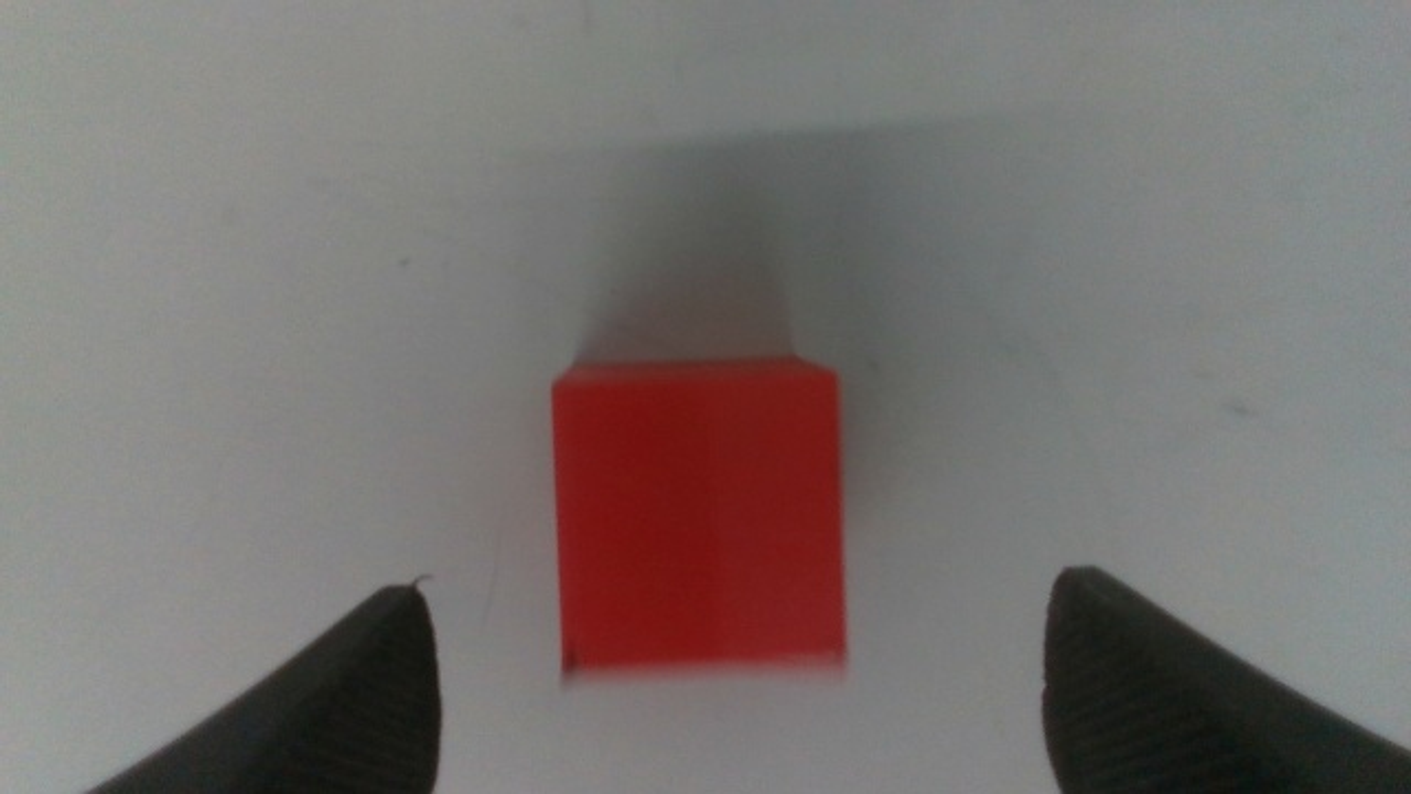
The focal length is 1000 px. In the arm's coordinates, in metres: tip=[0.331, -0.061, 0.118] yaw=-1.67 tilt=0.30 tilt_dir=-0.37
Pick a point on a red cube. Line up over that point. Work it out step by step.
Red cube: pixel (697, 473)
Going straight down, the gripper lands at: (715, 549)
Gap right in the picture ≈ -0.002 m
Gap up in the picture ≈ 0.013 m
Picture right, in the arm's axes = (cos(yaw), sin(yaw)) = (cos(-1.67), sin(-1.67)) = (-0.099, -0.995)
Picture up, in the arm's axes = (-sin(yaw), cos(yaw)) = (0.995, -0.099)
Move = gap right · picture right + gap up · picture up = -0.002 · (-0.099, -0.995) + 0.013 · (0.995, -0.099) = (0.013, 0.001) m
Goal = tip + move = (0.331, -0.061) + (0.013, 0.001) = (0.344, -0.060) m
Distance to move = √(0.013² + 0.001²) = 0.013 m
Lined up before the move (within 0.02 m)? 0.013 < 0.02, so yes
